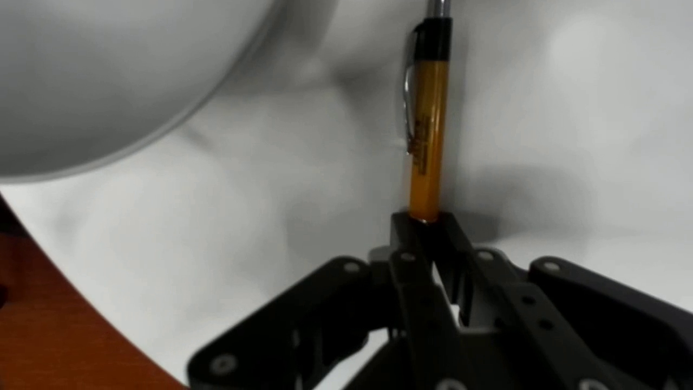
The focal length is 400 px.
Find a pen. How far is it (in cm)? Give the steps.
Position in the image: (430, 130)
Edge pixels: (405, 108), (446, 111)
Span in the image = sqrt((446 - 405)^2 + (111 - 108)^2) = 41 px
Actual span: about 1.6 cm
Distance = focal length * actual span / span in the image = 400 * 1.6 / 41 = 15.6 cm
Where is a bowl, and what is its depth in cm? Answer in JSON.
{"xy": [124, 80], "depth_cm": 13.0}
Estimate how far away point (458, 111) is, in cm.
15.9
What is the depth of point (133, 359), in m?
1.076
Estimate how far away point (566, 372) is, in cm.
7.2
